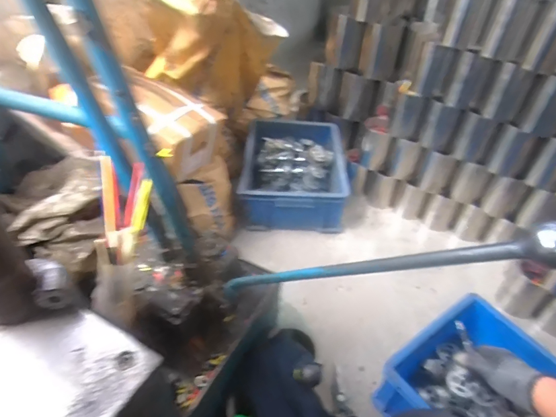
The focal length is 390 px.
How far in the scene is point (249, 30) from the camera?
3.038 ft

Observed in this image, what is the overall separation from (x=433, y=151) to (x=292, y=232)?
1.432 ft

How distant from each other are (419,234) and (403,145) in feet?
0.952

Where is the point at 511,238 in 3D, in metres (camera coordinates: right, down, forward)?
(0.614, 0.079, 1.027)

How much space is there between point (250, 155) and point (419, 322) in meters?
0.664

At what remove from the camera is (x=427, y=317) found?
3.116 ft

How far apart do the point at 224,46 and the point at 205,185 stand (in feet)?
1.098

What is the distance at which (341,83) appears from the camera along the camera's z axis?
1269 millimetres

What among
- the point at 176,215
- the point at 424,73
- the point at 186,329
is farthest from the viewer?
the point at 424,73

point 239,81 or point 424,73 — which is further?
point 239,81

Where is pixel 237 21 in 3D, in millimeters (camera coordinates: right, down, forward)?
(-91, -424, 884)

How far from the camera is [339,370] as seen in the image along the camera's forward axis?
2.706 feet

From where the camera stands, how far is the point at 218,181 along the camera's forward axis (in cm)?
104.7

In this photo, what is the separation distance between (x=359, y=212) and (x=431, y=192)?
0.722 ft

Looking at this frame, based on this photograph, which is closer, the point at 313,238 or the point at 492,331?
the point at 492,331

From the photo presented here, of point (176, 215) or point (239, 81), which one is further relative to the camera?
point (239, 81)

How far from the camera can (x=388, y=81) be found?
1.193m

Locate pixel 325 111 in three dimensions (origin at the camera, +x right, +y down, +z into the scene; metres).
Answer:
(0.167, -0.337, 1.360)

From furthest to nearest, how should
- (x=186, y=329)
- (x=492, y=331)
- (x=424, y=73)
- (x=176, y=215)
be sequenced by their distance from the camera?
(x=424, y=73), (x=492, y=331), (x=186, y=329), (x=176, y=215)

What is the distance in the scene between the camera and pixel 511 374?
1.957ft

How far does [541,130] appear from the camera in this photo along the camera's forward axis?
0.867 m

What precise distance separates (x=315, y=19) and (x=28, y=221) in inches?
73.51

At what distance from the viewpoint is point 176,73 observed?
104.9cm
